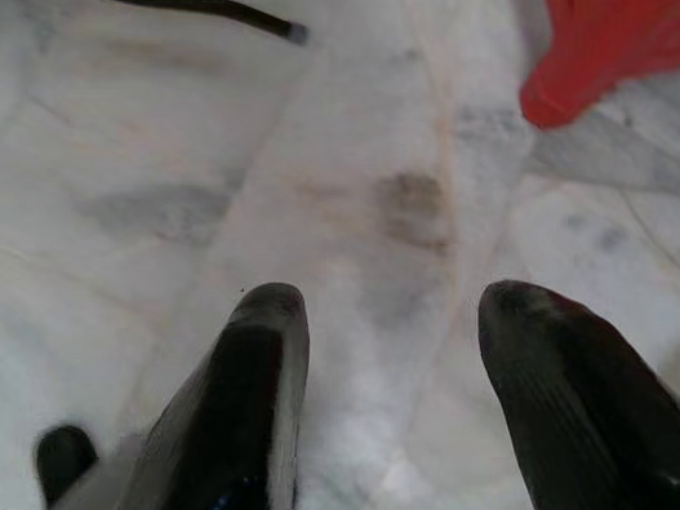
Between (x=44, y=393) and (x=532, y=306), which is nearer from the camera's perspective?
(x=532, y=306)

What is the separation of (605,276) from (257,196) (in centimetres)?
46.1

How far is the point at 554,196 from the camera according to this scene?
697 mm

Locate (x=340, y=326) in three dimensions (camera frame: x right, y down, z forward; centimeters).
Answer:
(0.0, 9.0, 66.5)

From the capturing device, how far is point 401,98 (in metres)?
0.710

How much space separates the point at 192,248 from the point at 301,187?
160 mm

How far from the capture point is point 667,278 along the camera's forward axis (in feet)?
2.263

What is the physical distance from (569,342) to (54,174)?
74.6 cm

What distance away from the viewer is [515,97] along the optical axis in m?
0.716

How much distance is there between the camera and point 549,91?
2.142ft

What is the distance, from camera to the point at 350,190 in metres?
0.690

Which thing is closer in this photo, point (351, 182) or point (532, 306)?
point (532, 306)

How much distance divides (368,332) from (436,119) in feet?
0.971

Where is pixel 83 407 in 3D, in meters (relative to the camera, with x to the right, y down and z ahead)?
(-0.318, 0.189, 0.641)

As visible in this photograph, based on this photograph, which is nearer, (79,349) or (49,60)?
(79,349)

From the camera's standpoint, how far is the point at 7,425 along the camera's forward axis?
25.08 inches

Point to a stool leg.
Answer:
(609, 39)

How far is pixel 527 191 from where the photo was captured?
0.697m
